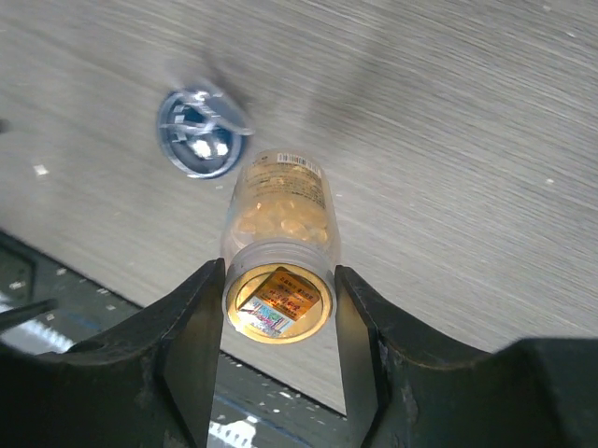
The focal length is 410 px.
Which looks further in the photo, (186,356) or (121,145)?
(121,145)

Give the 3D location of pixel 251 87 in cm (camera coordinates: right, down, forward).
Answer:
(-3.6, -10.4, 30.6)

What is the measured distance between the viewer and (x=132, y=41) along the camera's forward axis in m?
0.316

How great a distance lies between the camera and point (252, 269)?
0.131 meters

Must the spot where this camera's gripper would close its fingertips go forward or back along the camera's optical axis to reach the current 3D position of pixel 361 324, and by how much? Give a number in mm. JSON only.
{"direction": "back", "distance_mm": 60}

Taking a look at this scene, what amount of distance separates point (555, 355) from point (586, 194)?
300mm

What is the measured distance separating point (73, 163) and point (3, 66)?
10.4 cm

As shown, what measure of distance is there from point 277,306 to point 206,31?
0.243 metres

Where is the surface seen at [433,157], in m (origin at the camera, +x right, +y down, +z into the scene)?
(0.096, -0.048, 0.292)

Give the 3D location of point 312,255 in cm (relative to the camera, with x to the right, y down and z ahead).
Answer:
(0.4, 1.1, 13.8)

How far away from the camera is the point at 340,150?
0.307m

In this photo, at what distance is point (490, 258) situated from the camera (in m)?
0.310

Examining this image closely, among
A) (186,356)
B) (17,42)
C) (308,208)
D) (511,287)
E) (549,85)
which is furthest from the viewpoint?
(17,42)

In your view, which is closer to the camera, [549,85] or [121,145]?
[549,85]

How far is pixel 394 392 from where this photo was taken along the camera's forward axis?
62 mm

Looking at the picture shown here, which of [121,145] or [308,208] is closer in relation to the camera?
[308,208]

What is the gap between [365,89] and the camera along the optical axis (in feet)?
0.936

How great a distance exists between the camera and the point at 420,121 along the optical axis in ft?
0.933

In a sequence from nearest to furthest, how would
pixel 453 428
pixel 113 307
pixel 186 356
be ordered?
pixel 453 428, pixel 186 356, pixel 113 307

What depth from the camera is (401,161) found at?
299 millimetres

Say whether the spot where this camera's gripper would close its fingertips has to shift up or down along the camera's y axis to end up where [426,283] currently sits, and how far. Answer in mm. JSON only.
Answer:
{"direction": "down", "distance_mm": 31}

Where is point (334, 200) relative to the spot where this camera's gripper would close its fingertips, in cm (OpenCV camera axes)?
(3.6, -3.6, 17.6)

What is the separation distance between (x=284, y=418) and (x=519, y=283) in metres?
0.280

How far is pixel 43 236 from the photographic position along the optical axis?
42.9 cm

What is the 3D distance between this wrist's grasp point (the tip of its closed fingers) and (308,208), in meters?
0.028

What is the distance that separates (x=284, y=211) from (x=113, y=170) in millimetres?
276

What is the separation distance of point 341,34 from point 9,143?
0.341 meters
